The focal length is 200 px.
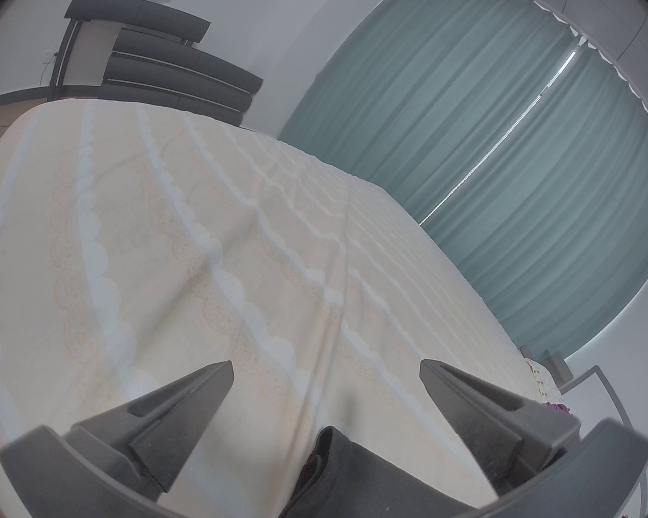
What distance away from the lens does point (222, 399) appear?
0.08m

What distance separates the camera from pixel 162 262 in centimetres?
11.1

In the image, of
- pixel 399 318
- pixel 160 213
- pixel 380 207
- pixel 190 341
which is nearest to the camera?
pixel 190 341

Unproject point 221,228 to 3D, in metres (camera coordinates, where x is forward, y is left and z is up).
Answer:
(0.166, 0.089, 0.027)

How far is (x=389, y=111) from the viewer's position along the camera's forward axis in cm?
132.9

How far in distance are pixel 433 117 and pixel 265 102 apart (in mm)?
1403

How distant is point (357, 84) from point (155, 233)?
1.97 m

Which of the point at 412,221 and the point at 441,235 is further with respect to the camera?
the point at 441,235

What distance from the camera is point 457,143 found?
3.761 feet

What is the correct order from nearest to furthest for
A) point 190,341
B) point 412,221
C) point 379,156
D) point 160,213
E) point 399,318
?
1. point 190,341
2. point 160,213
3. point 399,318
4. point 412,221
5. point 379,156

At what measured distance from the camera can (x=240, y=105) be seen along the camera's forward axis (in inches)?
56.59

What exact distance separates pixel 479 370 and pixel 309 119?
210.5cm

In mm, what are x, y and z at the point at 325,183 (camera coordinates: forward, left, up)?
(460, -2, 176)

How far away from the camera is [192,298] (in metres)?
0.11

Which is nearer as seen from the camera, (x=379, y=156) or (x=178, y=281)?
(x=178, y=281)

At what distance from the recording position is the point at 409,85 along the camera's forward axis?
1197mm

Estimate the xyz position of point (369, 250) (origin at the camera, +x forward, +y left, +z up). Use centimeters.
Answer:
(32.9, -7.4, 1.3)

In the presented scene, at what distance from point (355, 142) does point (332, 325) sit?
1.71 metres

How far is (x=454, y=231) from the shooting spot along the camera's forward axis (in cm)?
127.1

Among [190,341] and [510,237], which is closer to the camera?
[190,341]

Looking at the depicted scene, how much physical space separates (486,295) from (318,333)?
1598mm

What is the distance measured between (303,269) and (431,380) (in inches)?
5.69

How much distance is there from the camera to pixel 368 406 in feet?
0.43
